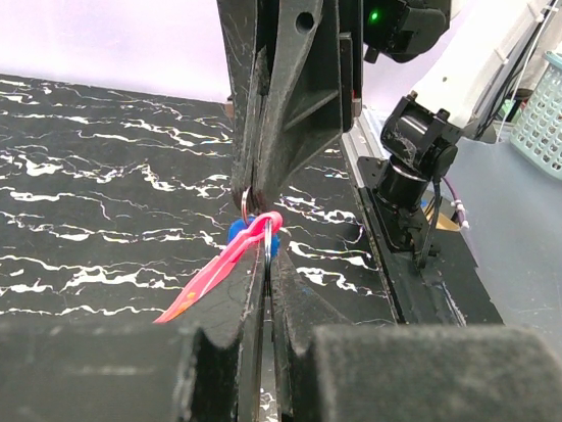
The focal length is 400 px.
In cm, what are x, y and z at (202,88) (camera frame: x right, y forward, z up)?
(-14.1, 71.1, 21.9)

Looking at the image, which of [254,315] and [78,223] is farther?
[78,223]

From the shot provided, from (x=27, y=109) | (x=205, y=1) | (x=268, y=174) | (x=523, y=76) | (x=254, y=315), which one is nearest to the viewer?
(x=254, y=315)

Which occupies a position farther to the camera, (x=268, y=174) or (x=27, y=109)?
(x=27, y=109)

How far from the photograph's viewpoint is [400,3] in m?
0.27

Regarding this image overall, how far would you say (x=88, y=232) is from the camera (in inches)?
16.71

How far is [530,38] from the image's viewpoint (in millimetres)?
674

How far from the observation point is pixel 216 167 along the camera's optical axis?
0.56 metres

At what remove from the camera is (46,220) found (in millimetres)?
426

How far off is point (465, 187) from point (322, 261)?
1.069 ft

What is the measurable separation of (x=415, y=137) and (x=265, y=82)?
337 millimetres

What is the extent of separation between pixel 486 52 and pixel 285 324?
0.45 m

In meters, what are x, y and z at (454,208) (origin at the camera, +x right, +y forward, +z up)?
(0.253, 0.588, 0.003)

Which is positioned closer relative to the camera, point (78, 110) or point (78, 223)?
point (78, 223)

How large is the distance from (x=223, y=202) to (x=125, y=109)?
25.7 cm

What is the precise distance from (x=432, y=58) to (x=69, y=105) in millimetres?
636

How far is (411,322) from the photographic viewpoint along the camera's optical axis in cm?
42.2

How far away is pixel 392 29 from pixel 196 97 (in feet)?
1.59

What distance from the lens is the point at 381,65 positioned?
29.46 inches

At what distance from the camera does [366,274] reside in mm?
460

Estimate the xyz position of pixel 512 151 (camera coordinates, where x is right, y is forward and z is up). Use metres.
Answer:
(0.452, 0.785, 0.116)

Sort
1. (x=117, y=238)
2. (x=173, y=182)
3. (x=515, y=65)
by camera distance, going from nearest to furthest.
1. (x=117, y=238)
2. (x=173, y=182)
3. (x=515, y=65)

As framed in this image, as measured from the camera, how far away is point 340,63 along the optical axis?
199 millimetres
